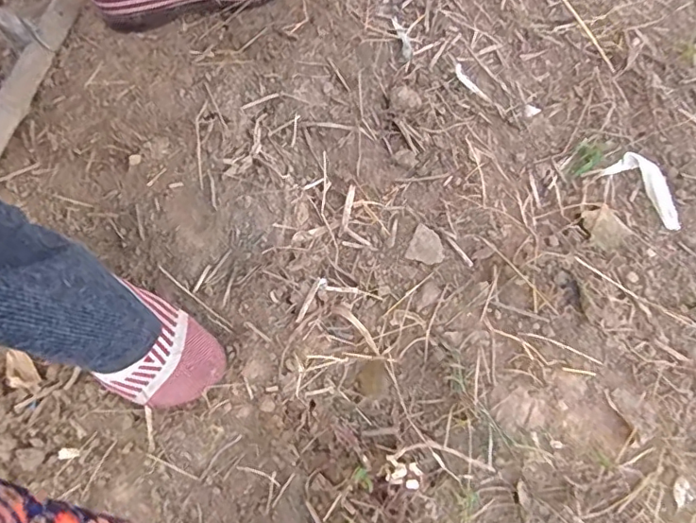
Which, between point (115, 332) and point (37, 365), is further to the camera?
point (37, 365)

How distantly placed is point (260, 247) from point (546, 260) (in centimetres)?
27.4

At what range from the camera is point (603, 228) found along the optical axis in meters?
0.509

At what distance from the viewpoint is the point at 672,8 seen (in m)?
0.626

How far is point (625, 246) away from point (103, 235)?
1.742ft

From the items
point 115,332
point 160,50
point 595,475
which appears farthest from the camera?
point 160,50

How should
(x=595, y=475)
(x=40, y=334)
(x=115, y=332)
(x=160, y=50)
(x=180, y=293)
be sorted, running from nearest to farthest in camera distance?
(x=40, y=334)
(x=115, y=332)
(x=595, y=475)
(x=180, y=293)
(x=160, y=50)

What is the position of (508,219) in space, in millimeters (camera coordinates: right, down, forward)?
(161, -42, 524)

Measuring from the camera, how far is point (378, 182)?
53.6 cm

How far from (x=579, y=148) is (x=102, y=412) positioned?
55.0cm

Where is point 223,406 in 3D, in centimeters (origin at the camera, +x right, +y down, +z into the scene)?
(-11.3, 13.1, 48.2)

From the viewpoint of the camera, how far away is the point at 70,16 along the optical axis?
0.609 m

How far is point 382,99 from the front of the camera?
565mm

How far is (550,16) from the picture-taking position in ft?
2.005

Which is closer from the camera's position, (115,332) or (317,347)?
(115,332)

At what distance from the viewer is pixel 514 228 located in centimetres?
51.9

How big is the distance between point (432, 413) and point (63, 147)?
47.1cm

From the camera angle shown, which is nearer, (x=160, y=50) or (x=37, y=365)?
(x=37, y=365)

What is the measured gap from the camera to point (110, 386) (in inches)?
19.20

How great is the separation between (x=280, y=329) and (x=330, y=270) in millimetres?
74

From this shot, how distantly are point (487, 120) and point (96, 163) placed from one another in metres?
0.418

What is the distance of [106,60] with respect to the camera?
588 mm

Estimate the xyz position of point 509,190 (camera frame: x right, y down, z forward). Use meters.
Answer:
(0.167, -0.073, 0.542)
